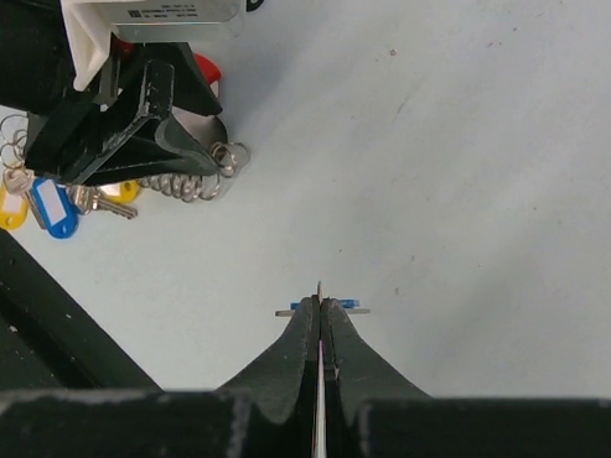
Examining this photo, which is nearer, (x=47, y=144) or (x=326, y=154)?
(x=47, y=144)

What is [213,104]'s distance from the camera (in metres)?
0.290

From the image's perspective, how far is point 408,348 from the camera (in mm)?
261

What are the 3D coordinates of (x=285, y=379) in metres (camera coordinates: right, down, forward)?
(-0.003, 0.027, 0.084)

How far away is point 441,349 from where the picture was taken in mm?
256

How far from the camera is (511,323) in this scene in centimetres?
25.0

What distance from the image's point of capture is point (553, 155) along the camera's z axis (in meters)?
0.261

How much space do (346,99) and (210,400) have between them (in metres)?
0.280

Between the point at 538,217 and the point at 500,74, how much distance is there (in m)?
0.086

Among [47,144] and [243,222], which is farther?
[243,222]

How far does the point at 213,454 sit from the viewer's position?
0.104ft

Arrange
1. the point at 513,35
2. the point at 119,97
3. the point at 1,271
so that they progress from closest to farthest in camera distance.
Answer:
the point at 119,97
the point at 513,35
the point at 1,271

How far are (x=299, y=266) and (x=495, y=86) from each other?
0.503 feet

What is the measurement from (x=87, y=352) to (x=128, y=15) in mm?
230

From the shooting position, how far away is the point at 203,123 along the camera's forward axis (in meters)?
0.313

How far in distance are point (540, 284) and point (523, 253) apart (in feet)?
0.061

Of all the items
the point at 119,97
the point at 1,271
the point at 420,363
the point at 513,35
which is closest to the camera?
the point at 119,97

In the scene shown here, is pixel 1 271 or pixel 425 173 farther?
pixel 1 271

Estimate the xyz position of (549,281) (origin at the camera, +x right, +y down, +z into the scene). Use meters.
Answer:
(0.129, 0.028, 0.249)

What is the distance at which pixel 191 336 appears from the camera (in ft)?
0.965

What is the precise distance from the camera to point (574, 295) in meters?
0.245

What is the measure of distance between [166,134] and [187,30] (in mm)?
69

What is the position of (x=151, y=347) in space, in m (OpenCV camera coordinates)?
(-0.095, 0.073, 0.300)
